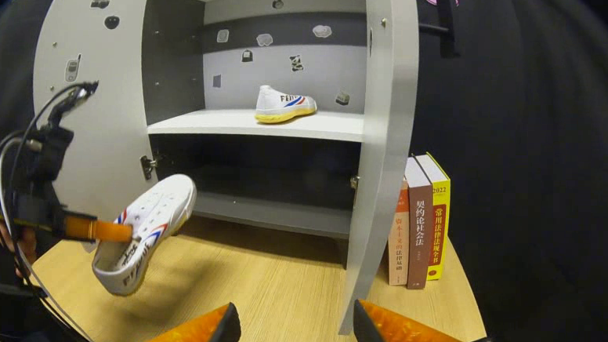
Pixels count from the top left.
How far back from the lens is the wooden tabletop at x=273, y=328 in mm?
~375 mm
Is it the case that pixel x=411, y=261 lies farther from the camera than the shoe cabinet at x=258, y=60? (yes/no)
no
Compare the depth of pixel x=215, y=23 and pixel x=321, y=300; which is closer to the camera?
pixel x=321, y=300
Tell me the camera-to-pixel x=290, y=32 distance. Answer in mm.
~594 mm
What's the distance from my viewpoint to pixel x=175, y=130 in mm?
~462 mm
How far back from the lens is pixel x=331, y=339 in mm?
~351 mm
